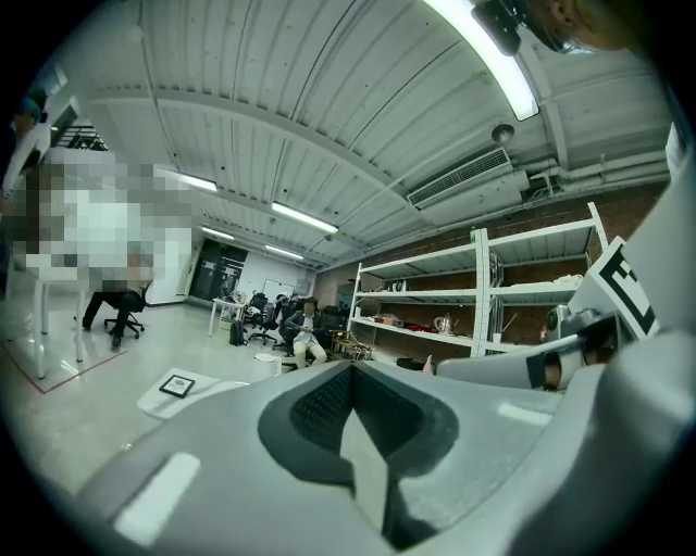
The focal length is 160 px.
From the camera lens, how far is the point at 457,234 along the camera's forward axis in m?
2.07

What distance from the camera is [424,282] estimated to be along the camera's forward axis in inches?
92.05

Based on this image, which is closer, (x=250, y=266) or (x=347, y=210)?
(x=347, y=210)

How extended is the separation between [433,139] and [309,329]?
2766 millimetres

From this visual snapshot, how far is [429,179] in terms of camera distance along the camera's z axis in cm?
179.6

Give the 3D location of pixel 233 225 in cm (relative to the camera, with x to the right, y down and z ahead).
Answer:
(-351.6, -166.9, 420.9)

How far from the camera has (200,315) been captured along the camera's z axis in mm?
3669

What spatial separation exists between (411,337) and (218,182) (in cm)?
437.2

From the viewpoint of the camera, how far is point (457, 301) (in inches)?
68.11

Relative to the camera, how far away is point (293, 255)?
16.534 feet

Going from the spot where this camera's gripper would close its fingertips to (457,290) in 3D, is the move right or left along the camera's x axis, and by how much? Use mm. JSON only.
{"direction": "right", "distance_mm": 947}

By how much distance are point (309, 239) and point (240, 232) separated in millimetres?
2168

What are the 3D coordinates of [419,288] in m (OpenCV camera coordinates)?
(1.060, 0.121, 2.404)

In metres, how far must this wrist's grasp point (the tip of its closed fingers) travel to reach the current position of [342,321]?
3.42

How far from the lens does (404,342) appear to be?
2.40 metres

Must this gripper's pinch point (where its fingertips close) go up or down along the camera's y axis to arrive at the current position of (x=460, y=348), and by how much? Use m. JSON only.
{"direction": "down", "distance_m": 0.752}

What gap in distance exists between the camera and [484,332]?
1.00 m

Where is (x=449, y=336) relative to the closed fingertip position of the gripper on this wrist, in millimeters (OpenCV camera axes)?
(900, 456, 1213)

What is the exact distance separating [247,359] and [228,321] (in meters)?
1.82

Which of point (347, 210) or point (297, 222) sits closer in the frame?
point (347, 210)

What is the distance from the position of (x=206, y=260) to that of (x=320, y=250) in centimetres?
391.6

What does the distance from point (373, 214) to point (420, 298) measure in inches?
68.75

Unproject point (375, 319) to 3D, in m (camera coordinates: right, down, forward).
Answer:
(0.350, 0.538, 2.184)

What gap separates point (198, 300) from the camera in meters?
4.26

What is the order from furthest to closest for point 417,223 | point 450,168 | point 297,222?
1. point 297,222
2. point 417,223
3. point 450,168

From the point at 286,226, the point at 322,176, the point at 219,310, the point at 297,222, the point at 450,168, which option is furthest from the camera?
the point at 219,310

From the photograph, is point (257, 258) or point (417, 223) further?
point (257, 258)
